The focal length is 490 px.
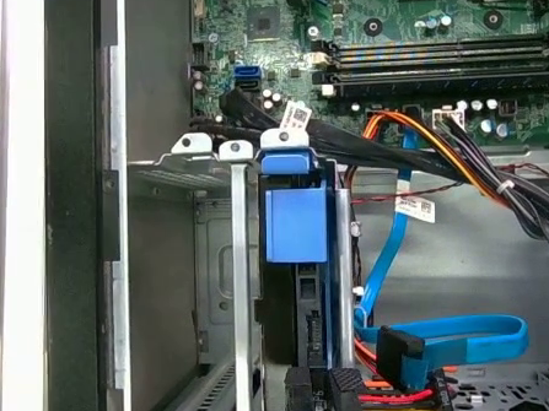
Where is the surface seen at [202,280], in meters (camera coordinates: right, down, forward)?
(-0.050, 0.052, 0.338)

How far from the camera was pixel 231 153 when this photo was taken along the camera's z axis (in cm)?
17.8

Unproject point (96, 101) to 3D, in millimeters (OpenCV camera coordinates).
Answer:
(-62, -37, 172)

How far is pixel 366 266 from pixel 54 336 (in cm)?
20.8

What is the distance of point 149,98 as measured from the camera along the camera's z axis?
0.24m

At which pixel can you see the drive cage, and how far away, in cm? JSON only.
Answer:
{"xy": [182, 270], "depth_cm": 30.7}

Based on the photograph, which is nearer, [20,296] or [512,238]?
[512,238]

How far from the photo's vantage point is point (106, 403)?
6.74 inches

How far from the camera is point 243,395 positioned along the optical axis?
0.591ft

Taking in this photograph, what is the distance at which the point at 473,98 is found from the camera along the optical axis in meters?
0.30

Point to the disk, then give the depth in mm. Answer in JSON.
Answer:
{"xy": [295, 270], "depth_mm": 179}

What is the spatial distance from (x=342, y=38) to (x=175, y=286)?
19.0cm

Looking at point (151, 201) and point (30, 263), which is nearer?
point (151, 201)

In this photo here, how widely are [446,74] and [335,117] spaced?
7.3 centimetres

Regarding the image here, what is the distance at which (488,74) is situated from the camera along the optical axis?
0.967 feet

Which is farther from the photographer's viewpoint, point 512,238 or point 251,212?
point 512,238

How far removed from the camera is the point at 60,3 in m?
0.17

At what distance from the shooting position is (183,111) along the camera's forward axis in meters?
0.31

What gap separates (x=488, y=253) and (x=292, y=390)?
22.2 centimetres
